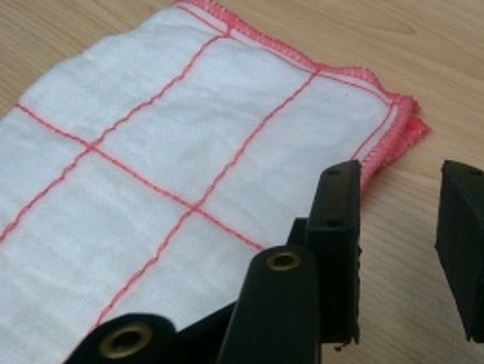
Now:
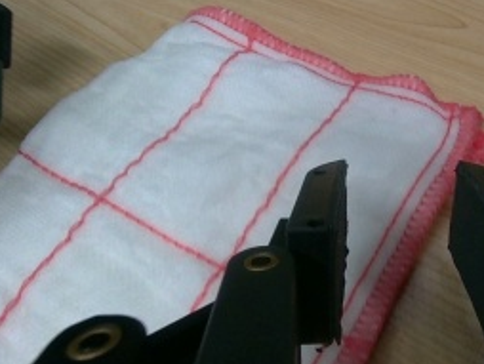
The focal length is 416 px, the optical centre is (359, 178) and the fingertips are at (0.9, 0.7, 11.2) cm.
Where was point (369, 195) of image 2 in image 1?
[319, 158]
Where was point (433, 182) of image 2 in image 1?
[371, 151]
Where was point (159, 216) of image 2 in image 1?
[142, 164]
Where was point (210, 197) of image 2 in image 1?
[187, 152]
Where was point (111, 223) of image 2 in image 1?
[100, 168]
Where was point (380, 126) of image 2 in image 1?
[333, 106]
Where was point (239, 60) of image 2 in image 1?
[218, 43]
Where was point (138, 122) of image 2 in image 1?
[126, 88]
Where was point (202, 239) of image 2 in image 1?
[178, 185]
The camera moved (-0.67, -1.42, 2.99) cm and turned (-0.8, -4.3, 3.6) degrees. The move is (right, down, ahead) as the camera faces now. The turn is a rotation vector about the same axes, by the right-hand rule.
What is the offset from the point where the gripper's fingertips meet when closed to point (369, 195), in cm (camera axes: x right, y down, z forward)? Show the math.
In image 1: (319, 158)
Lens distortion: small
Without the rotation = (319, 158) rotated by (0.8, 4.3, -3.6) degrees = (349, 154)
Shift in y = 154 - 195 = -41 px
Pixels from centre = 154 - 178 = -24 px
Depth = (focal length · move down - pixels from centre · move ahead) / shift = (416 · (-1.42) - (-24) · 2.99) / (-41) = (-590.72 - (-71.76)) / (-41) = -518.96 / (-41) = 12.7 cm
Right of the camera = (x - centre x) · depth / focal length = (369 - 359) · 12.7 / 416 = 0.3 cm
Down from the camera = (y - centre y) · depth / focal length = (195 - 178) · 12.7 / 416 = 0.5 cm
Offset = (right, down, depth) - fingertips = (0.3, 0.5, 12.7) - (0.9, 0.7, 11.2) = (-0.6, -0.2, 1.5) cm
Between the fingers? maybe
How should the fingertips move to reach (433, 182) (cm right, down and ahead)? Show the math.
In image 1: (371, 151)
Lens distortion: small
Without the rotation = (371, 151) rotated by (0.8, 4.3, -3.6) degrees = (400, 143)
Shift in y = 143 - 182 = -39 px
Pixels from centre = 143 - 178 = -35 px
Depth = (focal length · move down - pixels from centre · move ahead) / shift = (416 · (-1.42) - (-35) · 2.99) / (-39) = (-590.72 - (-104.65)) / (-39) = -486.07 / (-39) = 12.5 cm
Right of the camera = (x - centre x) · depth / focal length = (433 - 359) · 12.5 / 416 = 2.2 cm
Down from the camera = (y - centre y) · depth / focal length = (182 - 178) · 12.5 / 416 = 0.1 cm
Offset = (right, down, depth) - fingertips = (2.2, 0.1, 12.5) - (0.9, 0.7, 11.2) = (1.3, -0.6, 1.3) cm
Between the fingers? maybe
